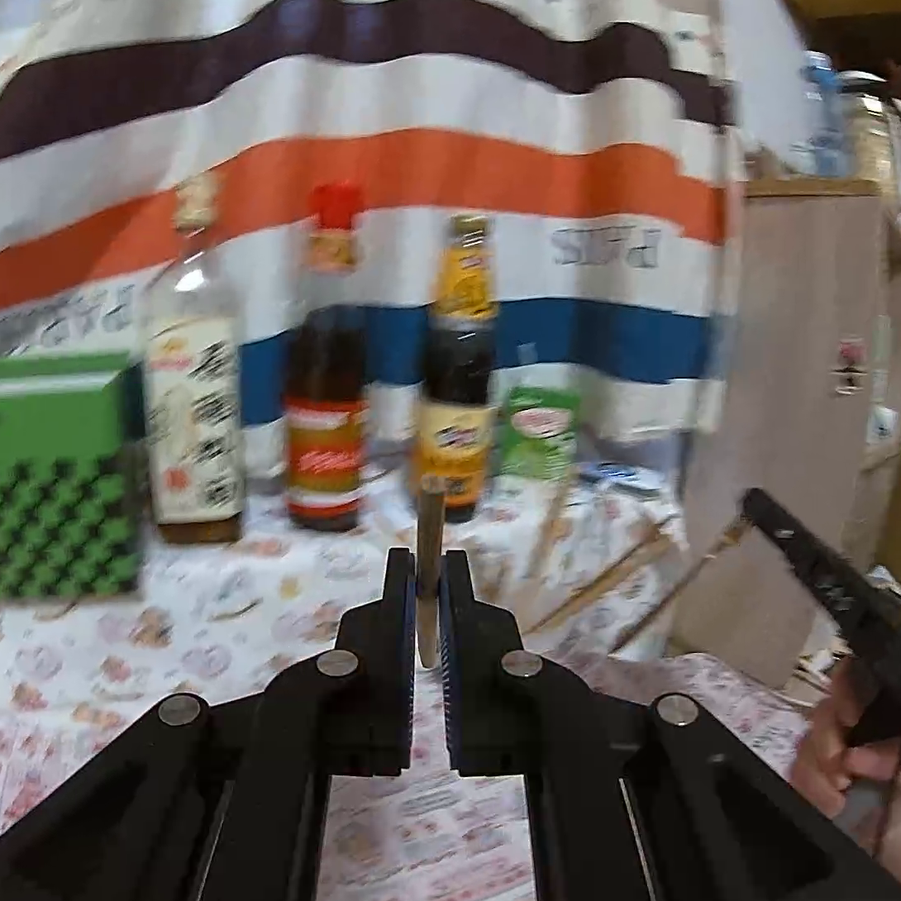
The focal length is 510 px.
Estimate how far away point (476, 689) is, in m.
0.076
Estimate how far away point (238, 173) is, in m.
0.309
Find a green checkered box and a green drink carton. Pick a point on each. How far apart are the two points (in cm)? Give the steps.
Green checkered box: at (2, 460), depth ≈ 21.1 cm
Green drink carton: at (539, 431), depth ≈ 44.1 cm
Difference in the image plane ≈ 33.7 cm
Depth difference = 44.1 − 21.1 = 23.0 cm
Distance = √(difference in the image plane² + depth difference²) = √(33.7² + 23.0²) = 40.8 cm
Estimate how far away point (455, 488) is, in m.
0.403
